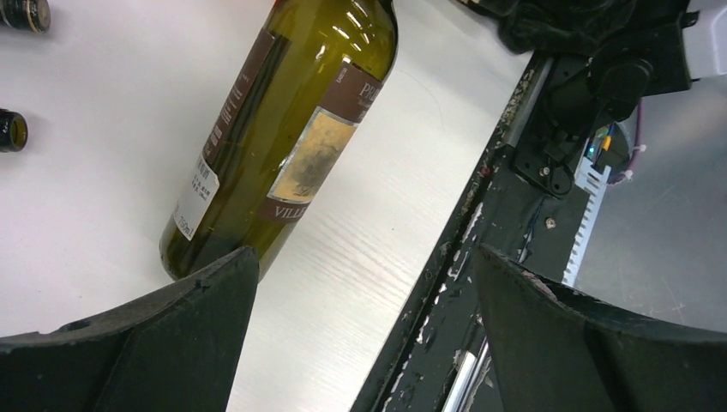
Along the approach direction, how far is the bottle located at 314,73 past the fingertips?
3.6 inches
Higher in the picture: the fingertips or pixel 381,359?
The fingertips
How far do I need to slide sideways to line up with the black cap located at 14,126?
9.1 inches left
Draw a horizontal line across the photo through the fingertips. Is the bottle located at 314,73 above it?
Yes
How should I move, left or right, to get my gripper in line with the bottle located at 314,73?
Left
